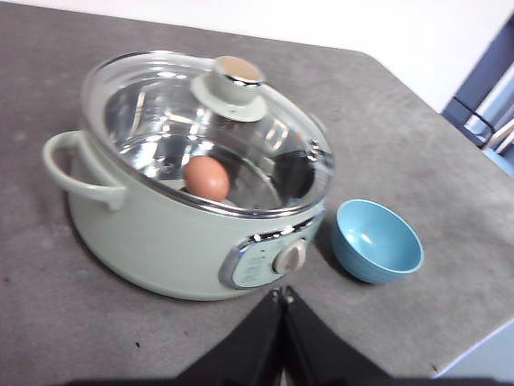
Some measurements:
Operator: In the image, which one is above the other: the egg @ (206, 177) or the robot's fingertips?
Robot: The egg @ (206, 177).
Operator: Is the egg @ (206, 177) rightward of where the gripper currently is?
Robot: No.
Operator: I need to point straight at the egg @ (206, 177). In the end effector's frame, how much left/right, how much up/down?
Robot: 7.8 centimetres to the left and 3.7 centimetres down.
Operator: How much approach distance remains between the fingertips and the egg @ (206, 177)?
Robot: ~29.3 centimetres.
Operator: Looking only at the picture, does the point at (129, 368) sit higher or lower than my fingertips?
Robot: Lower.
